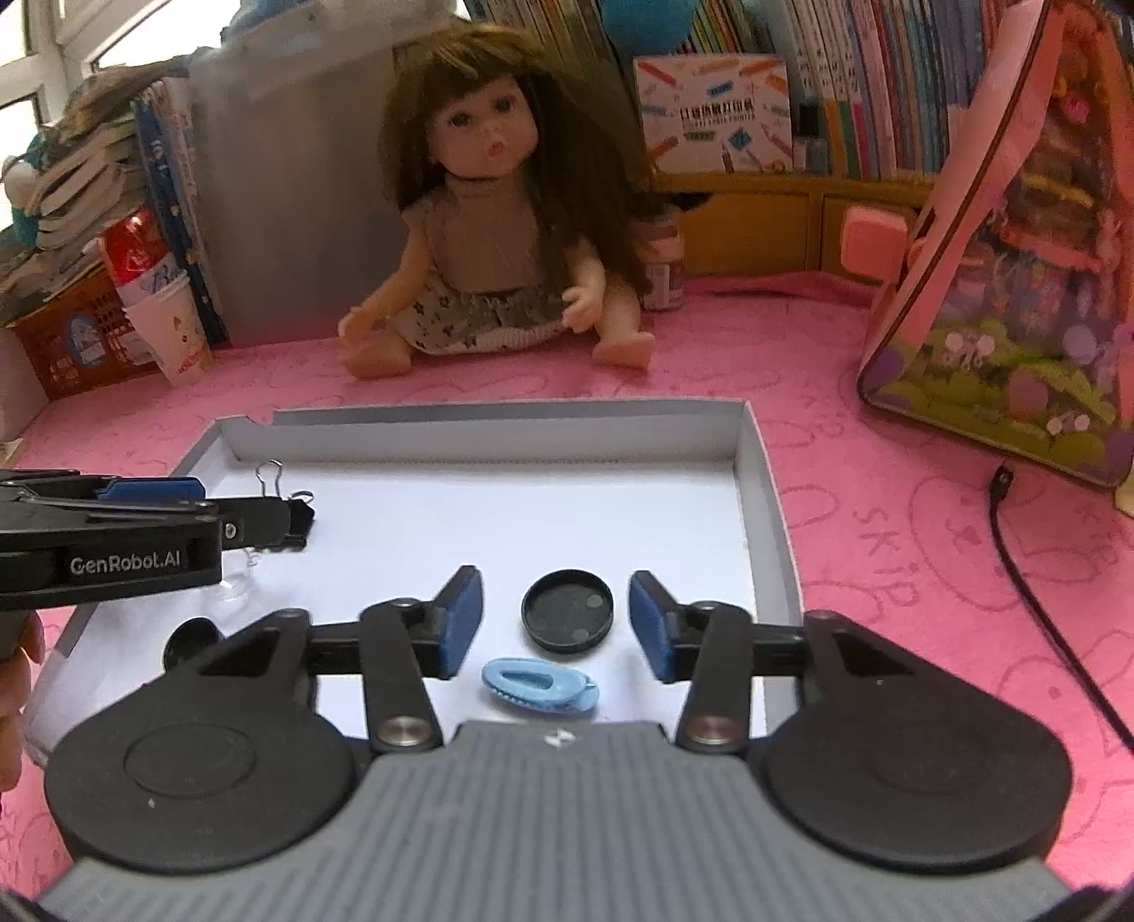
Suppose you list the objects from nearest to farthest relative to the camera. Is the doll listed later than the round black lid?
yes
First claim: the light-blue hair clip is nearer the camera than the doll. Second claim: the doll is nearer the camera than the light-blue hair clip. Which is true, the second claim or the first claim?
the first claim
